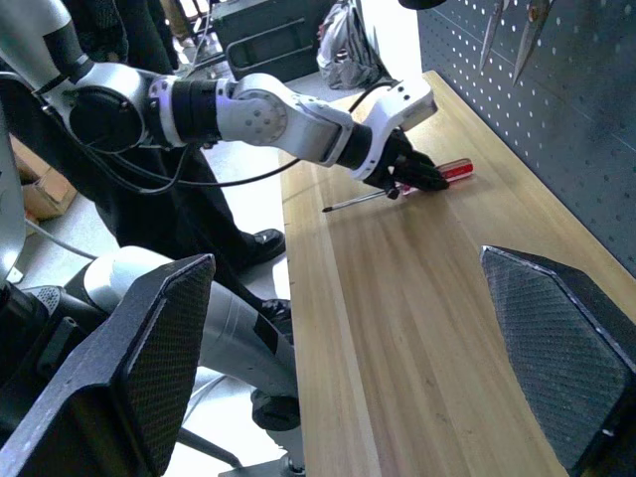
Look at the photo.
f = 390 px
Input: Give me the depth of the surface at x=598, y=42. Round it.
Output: about 30 cm
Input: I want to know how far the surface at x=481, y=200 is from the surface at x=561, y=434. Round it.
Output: about 39 cm
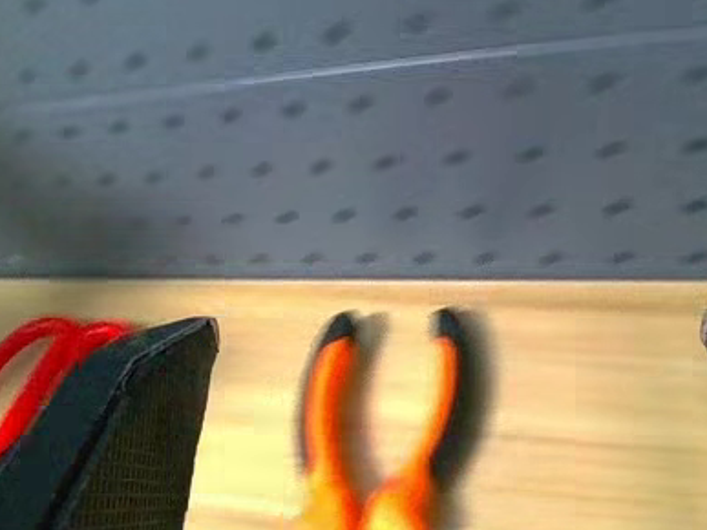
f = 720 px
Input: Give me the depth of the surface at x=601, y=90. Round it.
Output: about 21 cm
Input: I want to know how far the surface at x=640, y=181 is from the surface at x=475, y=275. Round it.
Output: about 7 cm
